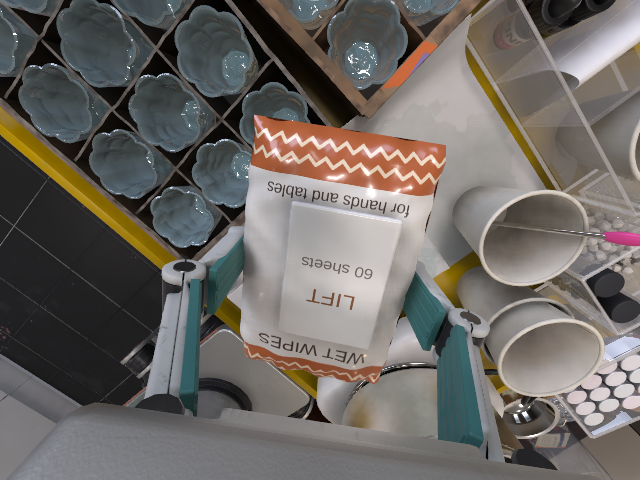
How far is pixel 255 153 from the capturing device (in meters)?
0.145

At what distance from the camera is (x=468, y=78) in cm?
23.3

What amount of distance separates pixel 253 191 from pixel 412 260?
0.091 meters

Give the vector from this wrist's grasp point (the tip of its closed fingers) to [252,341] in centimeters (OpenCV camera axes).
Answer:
(-4.6, 4.6, 0.7)

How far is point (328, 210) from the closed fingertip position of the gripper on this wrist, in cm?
5.0

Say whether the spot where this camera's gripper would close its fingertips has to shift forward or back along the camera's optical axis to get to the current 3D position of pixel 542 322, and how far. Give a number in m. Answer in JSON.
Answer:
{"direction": "forward", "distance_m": 0.023}

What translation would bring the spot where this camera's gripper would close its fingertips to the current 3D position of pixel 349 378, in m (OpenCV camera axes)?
(0.015, 0.070, 0.007)

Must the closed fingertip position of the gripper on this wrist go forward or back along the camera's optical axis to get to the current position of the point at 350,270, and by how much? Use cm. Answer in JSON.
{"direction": "back", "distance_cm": 2.9}

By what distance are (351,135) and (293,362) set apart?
13.9 centimetres

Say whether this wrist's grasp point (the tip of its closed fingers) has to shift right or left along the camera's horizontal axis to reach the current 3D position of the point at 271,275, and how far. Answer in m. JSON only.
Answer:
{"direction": "left", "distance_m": 0.030}

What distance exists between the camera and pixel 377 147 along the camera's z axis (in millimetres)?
133

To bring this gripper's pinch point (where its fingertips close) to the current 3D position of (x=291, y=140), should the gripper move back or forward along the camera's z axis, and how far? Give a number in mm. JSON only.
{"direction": "back", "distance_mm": 36}

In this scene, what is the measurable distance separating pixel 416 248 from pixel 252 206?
0.289 feet

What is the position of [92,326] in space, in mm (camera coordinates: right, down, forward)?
(-1096, 417, 1361)

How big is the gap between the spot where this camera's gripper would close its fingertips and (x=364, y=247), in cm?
4.2

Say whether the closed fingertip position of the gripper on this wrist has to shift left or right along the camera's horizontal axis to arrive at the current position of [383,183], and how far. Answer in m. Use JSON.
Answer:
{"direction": "right", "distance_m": 0.027}

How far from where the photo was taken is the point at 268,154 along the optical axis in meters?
0.137

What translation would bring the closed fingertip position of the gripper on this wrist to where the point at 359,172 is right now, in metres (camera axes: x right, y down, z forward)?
(0.015, -0.049, -0.040)

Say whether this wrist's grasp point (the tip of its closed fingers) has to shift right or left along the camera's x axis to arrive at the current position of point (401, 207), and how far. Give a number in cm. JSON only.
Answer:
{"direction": "right", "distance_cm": 3.6}

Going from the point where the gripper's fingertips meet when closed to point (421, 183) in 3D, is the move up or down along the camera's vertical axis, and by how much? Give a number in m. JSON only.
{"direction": "up", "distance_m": 0.044}
